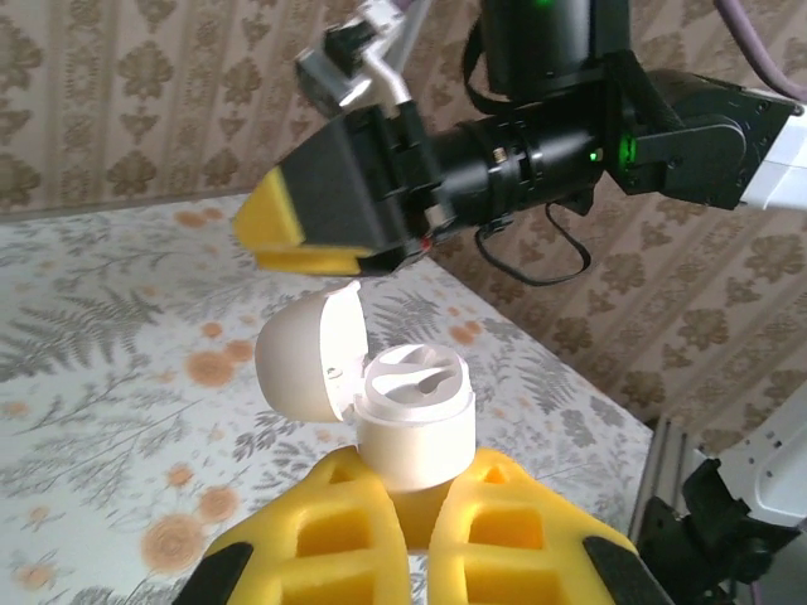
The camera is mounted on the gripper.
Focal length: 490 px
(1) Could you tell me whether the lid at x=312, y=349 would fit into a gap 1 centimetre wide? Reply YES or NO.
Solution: NO
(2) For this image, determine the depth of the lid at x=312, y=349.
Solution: 8.9 centimetres
